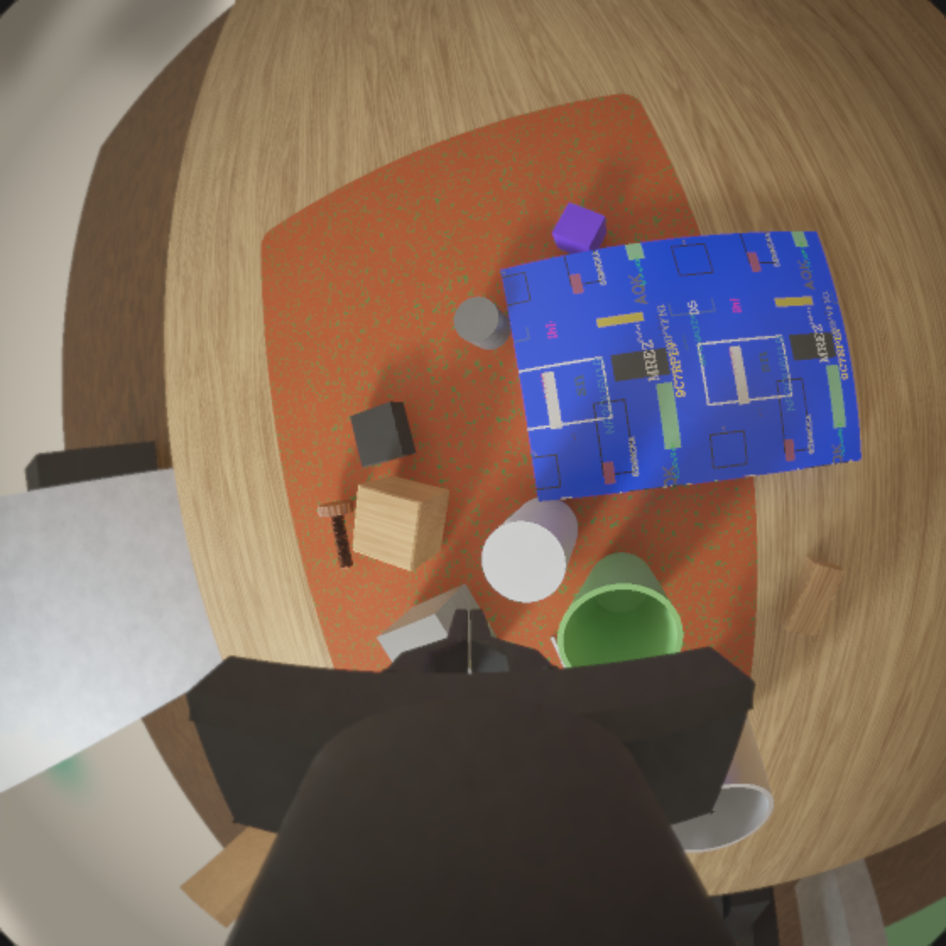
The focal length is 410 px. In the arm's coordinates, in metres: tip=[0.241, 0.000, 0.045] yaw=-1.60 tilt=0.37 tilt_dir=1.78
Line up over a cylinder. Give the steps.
Cylinder: at (531, 551)
Where the gripper would land: (521, 561)
Offset right in the picture ≈ 0.005 m
Offset up in the picture ≈ 0.006 m
Picture right, in the arm's axes = (cos(yaw), sin(yaw)) = (cos(-1.60), sin(-1.60)) = (-0.029, -1.000)
Picture up, in the arm's axes = (-sin(yaw), cos(yaw)) = (1.000, -0.029)
Move = offset right × picture right + offset up × picture up = 0.005 × (-0.029, -1.000) + 0.006 × (1.000, -0.029) = (0.006, -0.005) m
New position = tip + move = (0.241, 0.000) + (0.006, -0.005) = (0.247, -0.005) m
Length of the move = √(0.006² + (-0.005)²) = 0.008 m
Lined up already (within 0.02 m)? 0.008 < 0.02, so yes
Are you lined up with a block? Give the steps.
Block: at (382, 433)
Where the gripper would land: (521, 561)
Offset right in the picture ≈ -0.111 m
Offset up in the picture ≈ 0.065 m
Picture right, in the arm's axes = (cos(yaw), sin(yaw)) = (cos(-1.60), sin(-1.60)) = (-0.029, -1.000)
Picture up, in the arm's axes = (-sin(yaw), cos(yaw)) = (1.000, -0.029)
Move = offset right × picture right + offset up × picture up = -0.111 × (-0.029, -1.000) + 0.065 × (1.000, -0.029) = (0.068, 0.109) m
New position = tip + move = (0.241, 0.000) + (0.068, 0.109) = (0.309, 0.109) m
Length of the move = √(0.068² + 0.109²) = 0.128 m
Lined up (within 0.02 m)? 0.128 ≥ 0.02, so no
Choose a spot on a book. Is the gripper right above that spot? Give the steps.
Book: at (681, 364)
Where the gripper would land: (521, 561)
Offset right in the picture ≈ 0.087 m
Offset up in the picture ≈ 0.107 m
Picture right, in the arm's axes = (cos(yaw), sin(yaw)) = (cos(-1.60), sin(-1.60)) = (-0.029, -1.000)
Picture up, in the arm's axes = (-sin(yaw), cos(yaw)) = (1.000, -0.029)
Move = offset right × picture right + offset up × picture up = 0.087 × (-0.029, -1.000) + 0.107 × (1.000, -0.029) = (0.104, -0.090) m
New position = tip + move = (0.241, 0.000) + (0.104, -0.090) = (0.345, -0.090) m
Length of the move = √(0.104² + (-0.090)²) = 0.138 m
Lined up (within 0.02 m)? 0.138 ≥ 0.02, so no
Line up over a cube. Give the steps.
Cube: at (399, 521)
Where the gripper would land: (521, 561)
Offset right in the picture ≈ -0.083 m
Offset up in the picture ≈ 0.011 m
Picture right, in the arm's axes = (cos(yaw), sin(yaw)) = (cos(-1.60), sin(-1.60)) = (-0.029, -1.000)
Picture up, in the arm's axes = (-sin(yaw), cos(yaw)) = (1.000, -0.029)
Move = offset right × picture right + offset up × picture up = -0.083 × (-0.029, -1.000) + 0.011 × (1.000, -0.029) = (0.013, 0.083) m
New position = tip + move = (0.241, 0.000) + (0.013, 0.083) = (0.254, 0.083) m
Length of the move = √(0.013² + 0.083²) = 0.084 m
Lined up already (within 0.02 m)? 0.084 ≥ 0.02, so no
